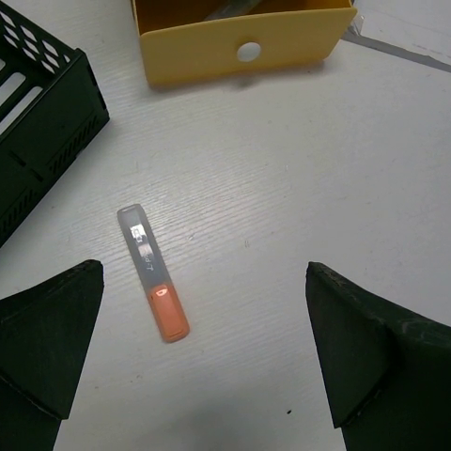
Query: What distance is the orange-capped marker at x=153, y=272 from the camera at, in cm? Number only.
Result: 30.6
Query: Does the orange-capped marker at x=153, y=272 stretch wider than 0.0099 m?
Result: yes
